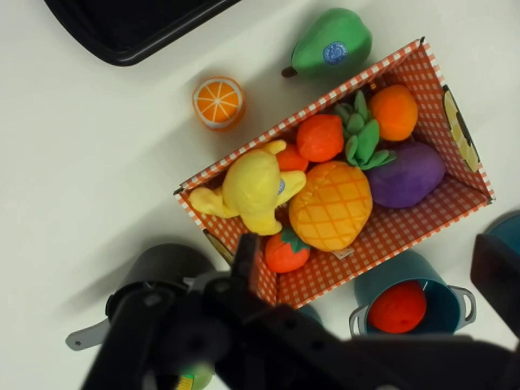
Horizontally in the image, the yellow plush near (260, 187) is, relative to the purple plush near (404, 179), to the left.
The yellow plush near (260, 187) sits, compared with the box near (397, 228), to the left in the photo.
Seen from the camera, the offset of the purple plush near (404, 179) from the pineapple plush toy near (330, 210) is 3.1 inches right, 1.2 inches up and 0.4 inches forward.
